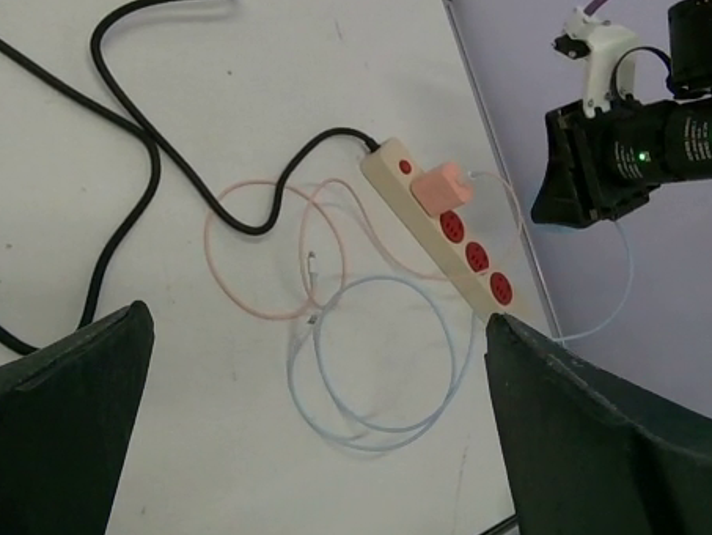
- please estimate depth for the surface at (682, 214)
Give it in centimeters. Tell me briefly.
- Seen from the camera, the surface at (682, 214) lies at a depth of 73.4 centimeters.
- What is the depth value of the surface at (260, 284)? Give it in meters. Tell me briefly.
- The depth of the surface at (260, 284) is 0.486 meters.
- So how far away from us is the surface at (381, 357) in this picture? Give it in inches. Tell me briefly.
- The estimated depth of the surface at (381, 357) from the camera is 21.7 inches.
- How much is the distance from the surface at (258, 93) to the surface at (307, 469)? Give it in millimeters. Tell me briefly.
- The surface at (258, 93) and the surface at (307, 469) are 325 millimeters apart.
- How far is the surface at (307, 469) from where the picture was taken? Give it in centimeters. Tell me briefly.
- From where the picture was taken, the surface at (307, 469) is about 46.1 centimeters away.
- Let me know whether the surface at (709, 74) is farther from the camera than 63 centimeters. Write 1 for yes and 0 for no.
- 0
